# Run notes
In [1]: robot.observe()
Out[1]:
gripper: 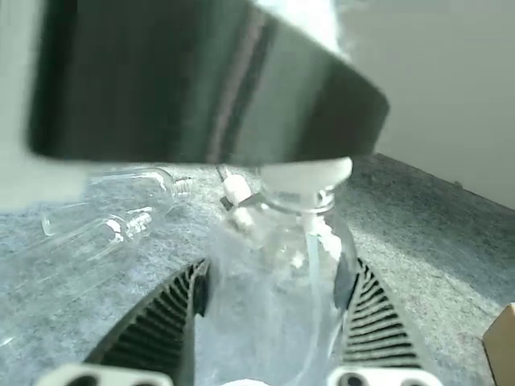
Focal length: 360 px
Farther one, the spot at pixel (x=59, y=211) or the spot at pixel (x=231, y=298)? spot at pixel (x=59, y=211)
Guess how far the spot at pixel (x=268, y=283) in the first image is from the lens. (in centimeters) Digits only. 11.0
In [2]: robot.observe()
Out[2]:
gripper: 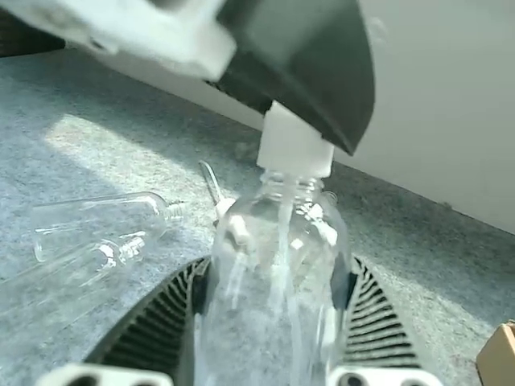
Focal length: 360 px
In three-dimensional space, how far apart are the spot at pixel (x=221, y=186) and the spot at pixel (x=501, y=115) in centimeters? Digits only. 30.7
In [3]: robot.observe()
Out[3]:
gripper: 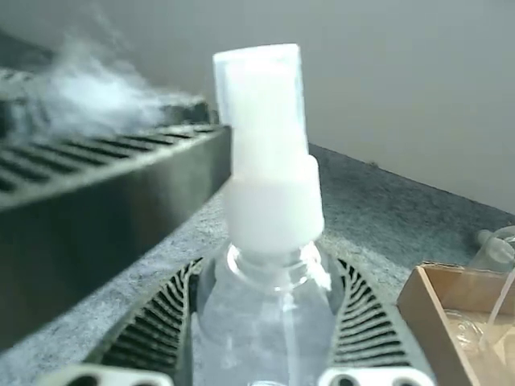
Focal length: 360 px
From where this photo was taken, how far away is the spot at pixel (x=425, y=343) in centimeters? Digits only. 24.0
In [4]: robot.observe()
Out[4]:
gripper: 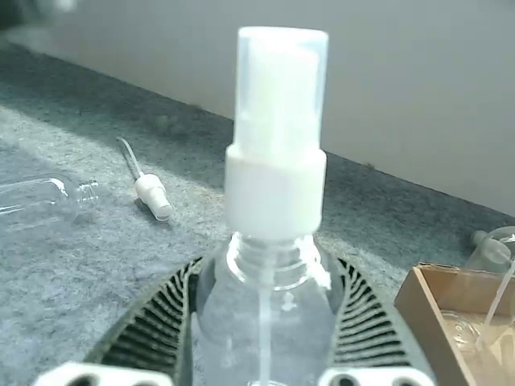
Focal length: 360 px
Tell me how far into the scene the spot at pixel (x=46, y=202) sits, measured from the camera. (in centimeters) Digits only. 30.4
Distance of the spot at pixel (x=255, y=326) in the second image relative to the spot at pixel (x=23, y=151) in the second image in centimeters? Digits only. 38.1
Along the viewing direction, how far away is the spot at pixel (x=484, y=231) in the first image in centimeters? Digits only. 37.3
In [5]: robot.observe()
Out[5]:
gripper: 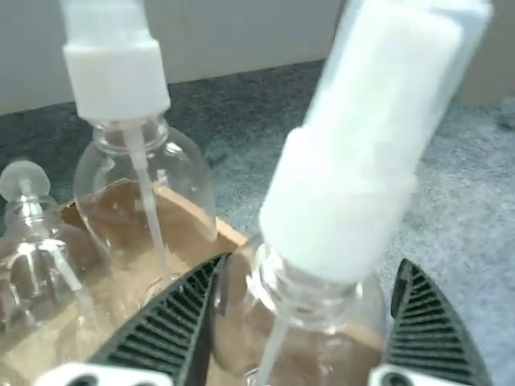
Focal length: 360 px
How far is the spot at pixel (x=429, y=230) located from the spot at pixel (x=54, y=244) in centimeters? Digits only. 20.0
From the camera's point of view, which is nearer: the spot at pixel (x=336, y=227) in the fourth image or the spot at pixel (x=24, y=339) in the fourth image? spot at pixel (x=24, y=339) in the fourth image
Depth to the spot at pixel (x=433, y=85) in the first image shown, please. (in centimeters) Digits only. 41.0
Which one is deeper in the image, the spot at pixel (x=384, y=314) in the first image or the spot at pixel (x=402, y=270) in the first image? spot at pixel (x=402, y=270) in the first image
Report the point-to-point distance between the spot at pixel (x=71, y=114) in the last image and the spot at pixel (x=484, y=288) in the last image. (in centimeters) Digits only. 31.3
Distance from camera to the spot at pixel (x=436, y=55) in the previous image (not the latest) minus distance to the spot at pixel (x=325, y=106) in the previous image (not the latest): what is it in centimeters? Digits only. -7.0
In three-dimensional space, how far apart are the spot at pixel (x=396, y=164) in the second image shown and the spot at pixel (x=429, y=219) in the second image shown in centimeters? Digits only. 8.3
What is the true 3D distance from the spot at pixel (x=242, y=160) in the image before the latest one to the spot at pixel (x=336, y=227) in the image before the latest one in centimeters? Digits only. 29.0
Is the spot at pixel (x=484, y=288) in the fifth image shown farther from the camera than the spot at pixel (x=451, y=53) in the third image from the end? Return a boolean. false
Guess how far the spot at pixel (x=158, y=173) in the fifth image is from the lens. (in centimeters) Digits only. 10.8
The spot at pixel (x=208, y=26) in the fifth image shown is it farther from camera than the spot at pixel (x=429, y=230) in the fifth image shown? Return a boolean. true
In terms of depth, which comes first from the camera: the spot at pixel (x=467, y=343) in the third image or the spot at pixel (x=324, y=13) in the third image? spot at pixel (x=467, y=343) in the third image
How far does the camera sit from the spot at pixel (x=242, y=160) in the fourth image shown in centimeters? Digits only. 7.8
